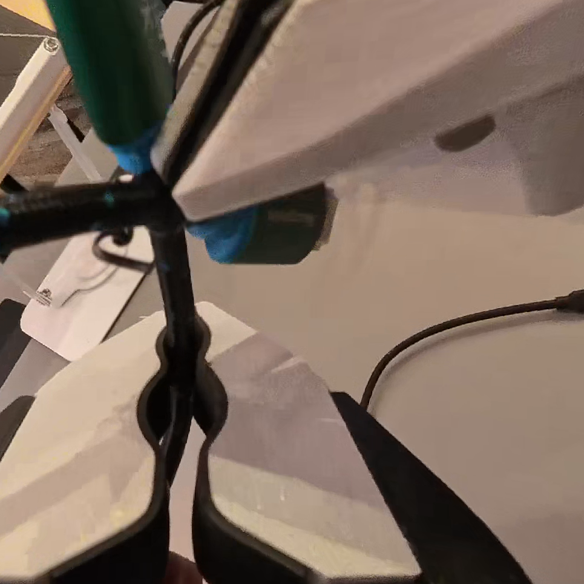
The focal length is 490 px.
Q: Depth to point (131,170), please.
A: 0.070m
Q: Less than 0.11m between the lens and point (139,581)? Write 1 for yes and 0 for no.
A: 1
Q: how far away is point (131,170) from point (139,581)
A: 0.060m
Q: From the camera's point of view, which is nearer: point (153,86) or point (246,384)?
A: point (153,86)
